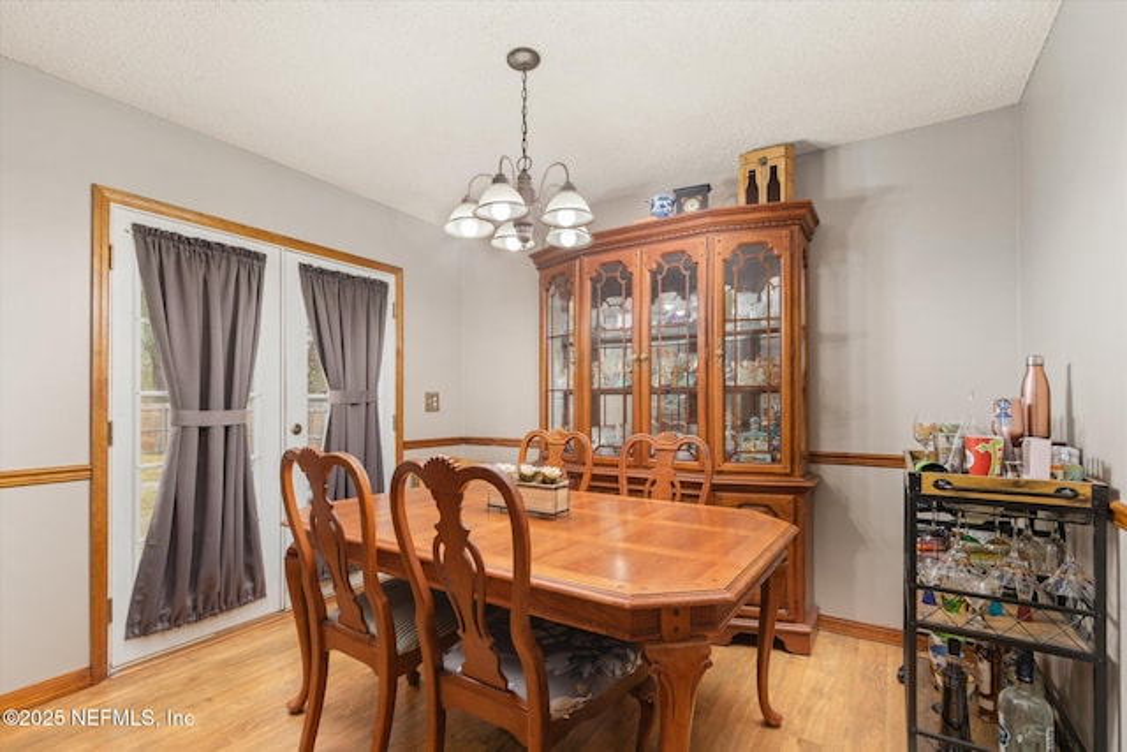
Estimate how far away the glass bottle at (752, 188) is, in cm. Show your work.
Edges: (752, 169), (752, 204)
Actual size ≈ 18.6 cm
Apparent size = 204 - 169 = 35 px
Focal length ≈ 560 px
Depth = focal length * actual size / apparent size = 560 * 18.6 / 35 = 297.6 cm
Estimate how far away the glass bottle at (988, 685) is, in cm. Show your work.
Edges: (989, 643), (987, 718)
Actual size ≈ 27.0 cm
Apparent size = sqrt((989 - 987)^2 + (718 - 643)^2) = 75 px
Depth = focal length * actual size / apparent size = 560 * 27.0 / 75 = 201.6 cm
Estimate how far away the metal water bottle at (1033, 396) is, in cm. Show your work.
Edges: (1033, 354), (1037, 437)
Actual size ≈ 25.7 cm
Apparent size = sqrt((1037 - 1033)^2 + (437 - 354)^2) = 83 px
Depth = focal length * actual size / apparent size = 560 * 25.7 / 83 = 173.4 cm
